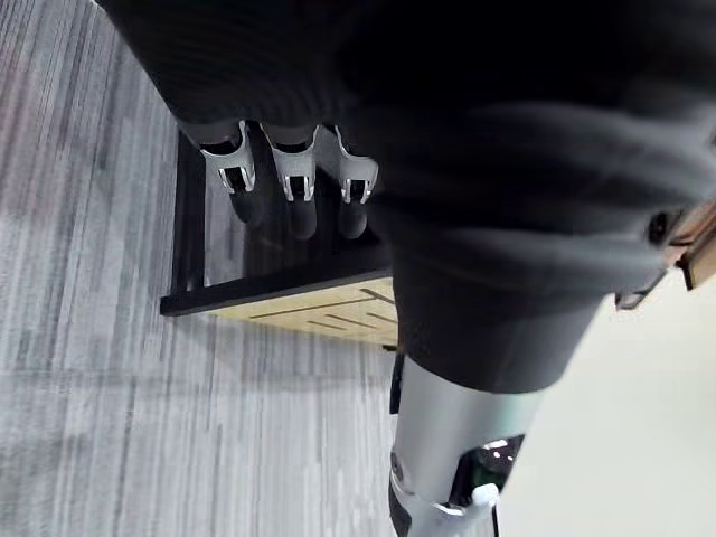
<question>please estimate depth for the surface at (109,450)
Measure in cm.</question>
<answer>57.1 cm</answer>
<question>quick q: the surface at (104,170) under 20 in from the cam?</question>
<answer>no</answer>
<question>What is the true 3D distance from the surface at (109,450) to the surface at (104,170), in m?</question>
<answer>0.494 m</answer>
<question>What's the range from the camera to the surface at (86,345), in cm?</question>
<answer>56.5 cm</answer>
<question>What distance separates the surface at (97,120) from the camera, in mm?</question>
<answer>628 mm</answer>
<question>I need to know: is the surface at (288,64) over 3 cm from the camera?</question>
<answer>yes</answer>
